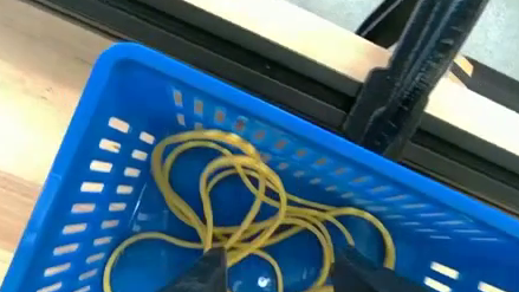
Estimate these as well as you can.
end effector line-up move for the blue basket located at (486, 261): Right by 7.7 cm, then down by 1.6 cm
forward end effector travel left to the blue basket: 2.8 cm
